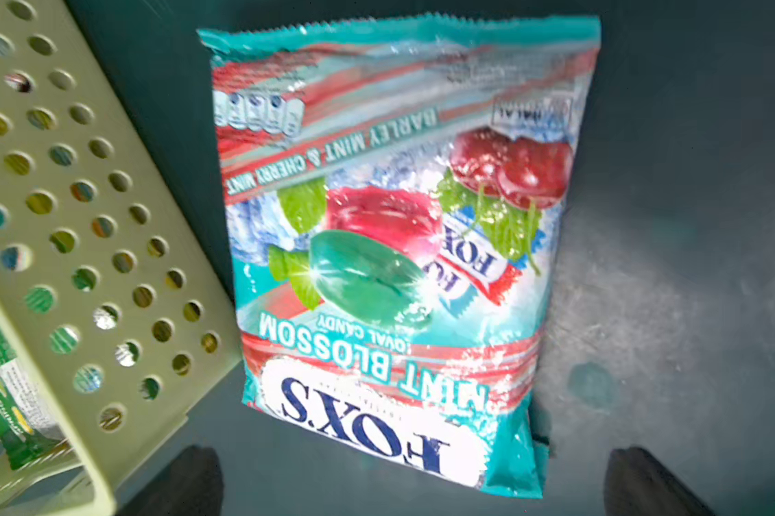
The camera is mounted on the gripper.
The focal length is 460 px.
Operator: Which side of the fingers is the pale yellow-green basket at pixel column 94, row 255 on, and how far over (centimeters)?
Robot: 11.5 cm left to line up with the pale yellow-green basket at pixel column 94, row 255.
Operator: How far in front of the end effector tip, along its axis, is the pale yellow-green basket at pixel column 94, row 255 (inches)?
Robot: About 3.2 in along the axis.
